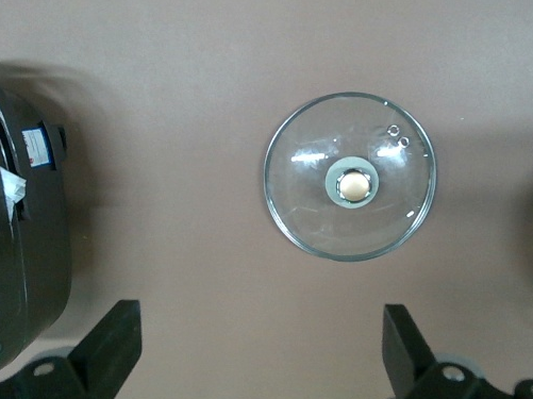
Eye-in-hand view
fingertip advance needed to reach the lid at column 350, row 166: 0.376 m
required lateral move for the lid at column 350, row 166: right
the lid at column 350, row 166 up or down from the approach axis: up
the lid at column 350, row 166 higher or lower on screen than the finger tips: higher
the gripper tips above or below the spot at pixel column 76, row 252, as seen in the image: below
